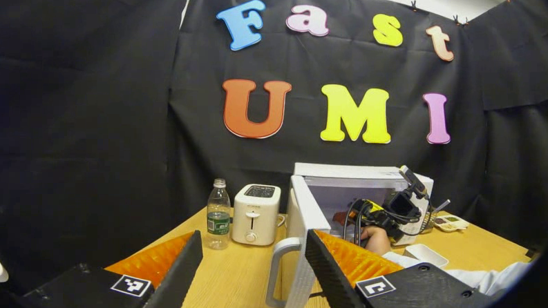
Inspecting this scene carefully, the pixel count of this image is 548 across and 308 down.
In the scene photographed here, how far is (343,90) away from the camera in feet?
3.085

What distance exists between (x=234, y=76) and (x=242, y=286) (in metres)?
0.920

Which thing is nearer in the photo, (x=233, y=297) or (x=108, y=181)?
(x=233, y=297)

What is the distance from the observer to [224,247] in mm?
518

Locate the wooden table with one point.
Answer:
(235, 306)

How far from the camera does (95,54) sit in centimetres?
51.0

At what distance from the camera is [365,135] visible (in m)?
0.943

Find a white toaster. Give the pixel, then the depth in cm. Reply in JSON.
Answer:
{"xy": [256, 214], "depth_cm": 54.3}

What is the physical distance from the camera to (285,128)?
952 millimetres

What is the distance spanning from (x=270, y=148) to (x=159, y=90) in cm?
56.1

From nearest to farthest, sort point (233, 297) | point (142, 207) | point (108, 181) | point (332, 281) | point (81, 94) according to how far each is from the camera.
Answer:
1. point (332, 281)
2. point (233, 297)
3. point (81, 94)
4. point (108, 181)
5. point (142, 207)

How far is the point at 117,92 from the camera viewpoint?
0.633 m

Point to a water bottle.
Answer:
[218,214]

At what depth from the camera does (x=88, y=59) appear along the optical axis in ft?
1.621

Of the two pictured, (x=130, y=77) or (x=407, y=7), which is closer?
(x=130, y=77)

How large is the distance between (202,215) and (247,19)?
1.051 m

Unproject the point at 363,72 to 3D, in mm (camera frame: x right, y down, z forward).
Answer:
(438, -437, 936)

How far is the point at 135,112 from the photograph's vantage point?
2.365ft

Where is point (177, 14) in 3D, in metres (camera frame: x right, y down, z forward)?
(-0.464, -0.763, 0.794)

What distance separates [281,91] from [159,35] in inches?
24.90

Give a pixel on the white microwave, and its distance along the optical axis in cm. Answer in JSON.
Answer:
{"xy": [360, 177], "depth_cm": 54.2}

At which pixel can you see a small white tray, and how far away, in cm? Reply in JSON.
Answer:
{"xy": [426, 255], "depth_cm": 43.5}
